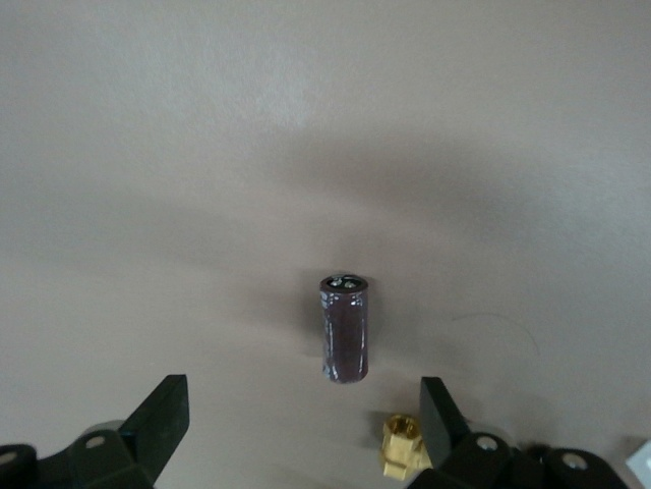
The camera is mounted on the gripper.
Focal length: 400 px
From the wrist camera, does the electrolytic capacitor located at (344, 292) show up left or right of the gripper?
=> Right.
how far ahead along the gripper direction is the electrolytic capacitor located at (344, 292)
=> Around 6.8 cm.
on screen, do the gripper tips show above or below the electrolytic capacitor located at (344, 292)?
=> Below.
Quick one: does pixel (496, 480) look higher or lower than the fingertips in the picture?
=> Lower.
